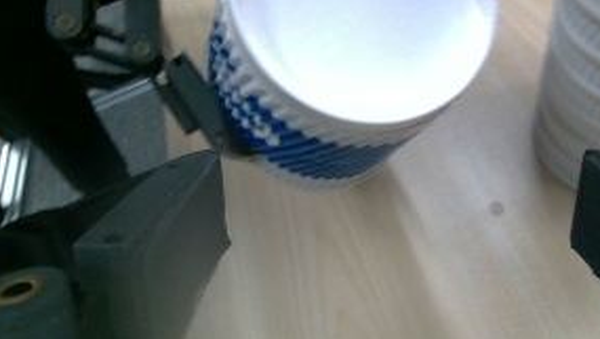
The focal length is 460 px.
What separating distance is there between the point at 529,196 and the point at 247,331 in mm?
137

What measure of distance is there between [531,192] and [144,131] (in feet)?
3.355

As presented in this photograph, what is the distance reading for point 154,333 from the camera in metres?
0.068

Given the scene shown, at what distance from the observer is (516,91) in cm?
22.6

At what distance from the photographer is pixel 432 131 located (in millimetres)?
229

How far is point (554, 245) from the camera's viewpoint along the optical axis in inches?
7.09

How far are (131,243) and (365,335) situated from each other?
0.142 meters

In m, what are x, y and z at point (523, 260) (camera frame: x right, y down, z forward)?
(0.092, 0.038, 0.181)

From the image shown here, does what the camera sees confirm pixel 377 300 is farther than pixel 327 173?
Yes

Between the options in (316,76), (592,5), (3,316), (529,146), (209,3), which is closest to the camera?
(3,316)

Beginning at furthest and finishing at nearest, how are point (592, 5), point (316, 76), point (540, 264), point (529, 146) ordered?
point (529, 146), point (540, 264), point (592, 5), point (316, 76)

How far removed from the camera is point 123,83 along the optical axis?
119.5 centimetres

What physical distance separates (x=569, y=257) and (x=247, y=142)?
137 mm

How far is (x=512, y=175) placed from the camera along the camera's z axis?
20.2cm

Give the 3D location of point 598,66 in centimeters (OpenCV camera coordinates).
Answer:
(9.7, -3.3, 13.5)

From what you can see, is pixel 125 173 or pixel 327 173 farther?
pixel 125 173

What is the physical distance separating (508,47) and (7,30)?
34.4cm

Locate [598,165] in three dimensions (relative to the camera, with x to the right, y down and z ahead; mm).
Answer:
(56, -1, 79)

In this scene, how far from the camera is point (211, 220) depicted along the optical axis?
0.090 m

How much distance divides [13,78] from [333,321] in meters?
0.332

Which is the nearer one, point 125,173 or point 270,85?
point 270,85

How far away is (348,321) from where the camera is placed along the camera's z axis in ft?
0.631

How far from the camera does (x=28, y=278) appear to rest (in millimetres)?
66
